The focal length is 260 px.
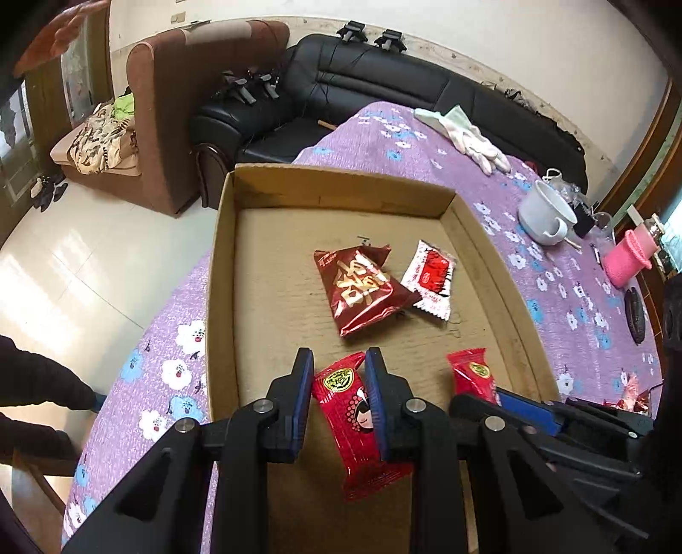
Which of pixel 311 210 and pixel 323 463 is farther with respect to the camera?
pixel 311 210

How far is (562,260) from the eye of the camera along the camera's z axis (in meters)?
0.285

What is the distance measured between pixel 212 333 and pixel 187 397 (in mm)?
49

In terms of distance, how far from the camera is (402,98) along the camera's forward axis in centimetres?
102.9

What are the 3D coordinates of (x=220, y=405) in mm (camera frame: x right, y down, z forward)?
(-52, 52, 98)

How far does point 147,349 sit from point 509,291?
265mm

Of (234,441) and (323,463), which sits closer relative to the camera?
(234,441)

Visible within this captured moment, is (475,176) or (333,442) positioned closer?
(333,442)

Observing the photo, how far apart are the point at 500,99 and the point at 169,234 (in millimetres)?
1825

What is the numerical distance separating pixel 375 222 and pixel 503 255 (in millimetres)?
153

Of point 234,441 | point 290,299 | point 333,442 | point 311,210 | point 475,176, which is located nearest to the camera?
point 234,441

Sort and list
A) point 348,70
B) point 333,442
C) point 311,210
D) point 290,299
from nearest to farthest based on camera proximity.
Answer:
1. point 333,442
2. point 290,299
3. point 311,210
4. point 348,70

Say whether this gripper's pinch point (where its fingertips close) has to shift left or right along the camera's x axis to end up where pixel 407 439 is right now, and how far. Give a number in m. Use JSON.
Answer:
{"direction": "right", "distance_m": 0.021}

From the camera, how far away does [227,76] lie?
0.764 m

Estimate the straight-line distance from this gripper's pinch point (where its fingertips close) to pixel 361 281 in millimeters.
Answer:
46

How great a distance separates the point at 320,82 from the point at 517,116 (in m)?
1.051

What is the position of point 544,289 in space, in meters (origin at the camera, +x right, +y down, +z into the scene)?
(0.237, 0.003, 0.236)

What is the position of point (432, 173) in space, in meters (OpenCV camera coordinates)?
(0.119, -0.145, 0.300)

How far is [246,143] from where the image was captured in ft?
3.008

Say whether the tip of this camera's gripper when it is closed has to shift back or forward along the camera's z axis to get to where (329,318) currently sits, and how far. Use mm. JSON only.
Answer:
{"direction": "forward", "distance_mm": 31}

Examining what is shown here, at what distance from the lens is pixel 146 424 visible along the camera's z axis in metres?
0.101

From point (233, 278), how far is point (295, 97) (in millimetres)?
1377

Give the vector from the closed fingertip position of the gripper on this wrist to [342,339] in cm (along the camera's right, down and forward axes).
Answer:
(0.2, -0.3, 2.6)

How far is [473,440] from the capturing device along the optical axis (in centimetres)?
6.3

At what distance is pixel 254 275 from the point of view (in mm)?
167

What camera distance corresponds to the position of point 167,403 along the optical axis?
4.42 inches

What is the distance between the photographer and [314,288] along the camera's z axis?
17.2 centimetres
